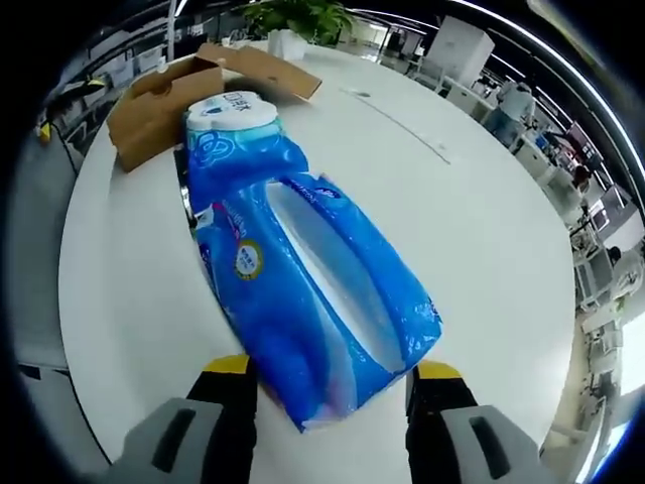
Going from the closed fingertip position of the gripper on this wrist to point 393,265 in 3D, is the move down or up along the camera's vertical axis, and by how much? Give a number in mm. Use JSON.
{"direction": "up", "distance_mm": 53}

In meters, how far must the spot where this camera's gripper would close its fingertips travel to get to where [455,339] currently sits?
0.095

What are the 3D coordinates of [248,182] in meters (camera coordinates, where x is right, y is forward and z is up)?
(-0.060, 0.136, 0.056)

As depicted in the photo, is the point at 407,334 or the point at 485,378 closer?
the point at 407,334

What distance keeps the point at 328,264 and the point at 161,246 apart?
14.6cm

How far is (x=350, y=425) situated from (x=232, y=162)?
190 millimetres

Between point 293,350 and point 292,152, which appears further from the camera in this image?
point 292,152

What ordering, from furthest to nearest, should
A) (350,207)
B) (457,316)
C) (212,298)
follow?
(457,316) > (212,298) > (350,207)

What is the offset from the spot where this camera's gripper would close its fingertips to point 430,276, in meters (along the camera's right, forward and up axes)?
(0.074, 0.044, 0.041)

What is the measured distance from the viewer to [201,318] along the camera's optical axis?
0.394 feet

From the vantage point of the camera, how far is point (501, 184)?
0.322m

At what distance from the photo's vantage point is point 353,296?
0.087 metres

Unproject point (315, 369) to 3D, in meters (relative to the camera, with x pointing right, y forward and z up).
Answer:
(-0.007, 0.080, -0.045)

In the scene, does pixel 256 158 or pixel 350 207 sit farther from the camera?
pixel 256 158

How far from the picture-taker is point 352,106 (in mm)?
308

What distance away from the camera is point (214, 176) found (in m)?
0.119

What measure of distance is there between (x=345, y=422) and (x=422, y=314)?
0.089m

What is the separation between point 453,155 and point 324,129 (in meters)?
0.234

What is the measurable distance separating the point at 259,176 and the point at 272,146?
0.024 meters

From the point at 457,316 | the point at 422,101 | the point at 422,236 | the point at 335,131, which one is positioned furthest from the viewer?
the point at 422,101

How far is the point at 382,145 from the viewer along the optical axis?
25.5cm

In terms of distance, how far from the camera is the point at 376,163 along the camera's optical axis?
0.230 m

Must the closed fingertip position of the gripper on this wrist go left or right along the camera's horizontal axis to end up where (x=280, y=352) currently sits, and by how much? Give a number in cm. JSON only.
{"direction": "left", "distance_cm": 3.5}

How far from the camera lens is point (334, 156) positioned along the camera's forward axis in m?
0.219

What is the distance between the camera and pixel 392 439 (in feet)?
0.346

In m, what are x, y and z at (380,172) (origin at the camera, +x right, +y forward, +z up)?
(0.054, 0.223, 0.099)

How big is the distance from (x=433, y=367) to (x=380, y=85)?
2.178 ft
